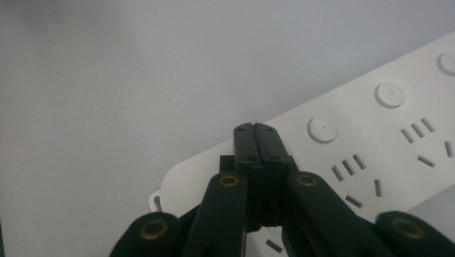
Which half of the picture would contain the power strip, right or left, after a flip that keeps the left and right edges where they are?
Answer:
Right
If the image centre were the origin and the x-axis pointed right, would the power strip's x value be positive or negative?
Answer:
Positive
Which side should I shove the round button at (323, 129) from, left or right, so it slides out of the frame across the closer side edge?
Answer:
Left
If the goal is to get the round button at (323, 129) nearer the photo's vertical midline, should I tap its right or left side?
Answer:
Right
